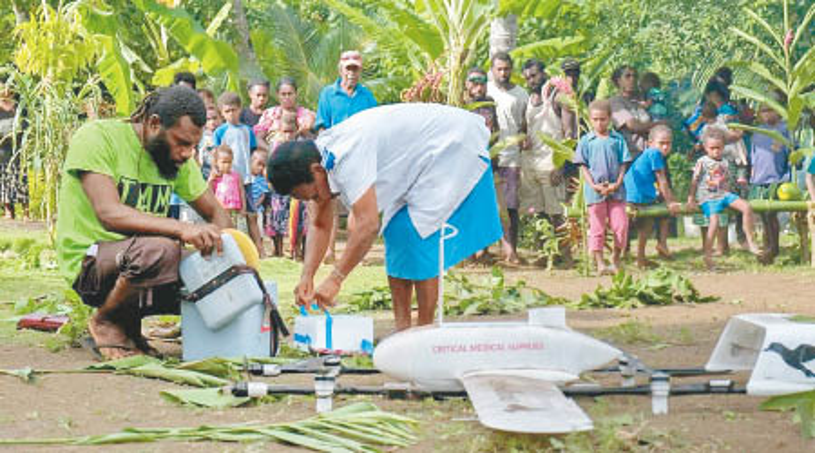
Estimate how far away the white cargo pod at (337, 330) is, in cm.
618.8
